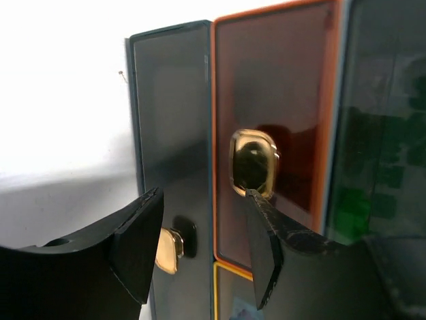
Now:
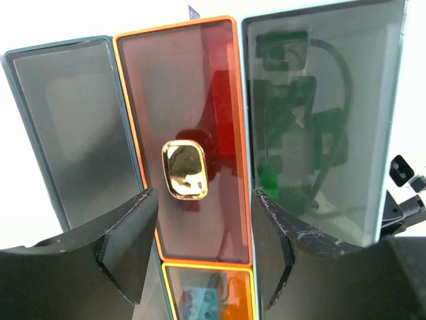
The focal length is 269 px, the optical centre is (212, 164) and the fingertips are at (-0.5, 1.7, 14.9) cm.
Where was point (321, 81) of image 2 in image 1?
out of view
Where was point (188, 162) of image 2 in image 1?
[256, 155]
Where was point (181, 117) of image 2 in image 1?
[264, 110]
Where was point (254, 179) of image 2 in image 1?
[331, 194]
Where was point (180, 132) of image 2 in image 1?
[260, 125]
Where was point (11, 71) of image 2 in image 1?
[131, 53]
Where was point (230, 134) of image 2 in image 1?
[312, 134]
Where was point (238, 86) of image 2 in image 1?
[331, 79]
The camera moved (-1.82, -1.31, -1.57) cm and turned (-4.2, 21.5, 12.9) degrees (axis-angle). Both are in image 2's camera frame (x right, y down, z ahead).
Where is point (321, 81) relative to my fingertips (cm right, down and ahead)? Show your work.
In image 1: out of view, so can't triangulate
Depth ≈ 14.0 cm
Right of the camera = (x − centre x) × depth ÷ focal length = (321 − 212) × 14.0 ÷ 269 = 5.7 cm
Down from the camera = (y − centre y) × depth ÷ focal length = (81 − 164) × 14.0 ÷ 269 = -4.3 cm
Offset = (right, down, depth) − fingertips = (5.7, -4.3, 14.0) − (-0.5, 1.7, 14.9) = (6.2, -6.0, -0.9) cm
Is that point where the fingertips would close? no
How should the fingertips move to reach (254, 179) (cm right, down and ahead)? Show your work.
In image 1: (331, 194)
Lens distortion: small
Corrected for the turn = (331, 194) rotated by (4.2, -21.5, -12.9) degrees = (225, 158)
Parallax in x = 225 − 254 = -29 px
Pixels from centre = 225 − 212 = 13 px
Depth = (focal length × move right − pixels from centre × move ahead) ÷ parallax = (269 × (-1.82) − 13 × (-1.57)) ÷ (-29) = (-489.58 − (-20.41)) ÷ (-29) = -469.17 ÷ (-29) = 16.2 cm
Right of the camera = (x − centre x) × depth ÷ focal length = (254 − 212) × 16.2 ÷ 269 = 2.5 cm
Down from the camera = (y − centre y) × depth ÷ focal length = (179 − 164) × 16.2 ÷ 269 = 0.9 cm
Offset = (right, down, depth) − fingertips = (2.5, 0.9, 16.2) − (-0.5, 1.7, 14.9) = (3.0, -0.8, 1.3) cm
Is that point where the fingertips would close? maybe
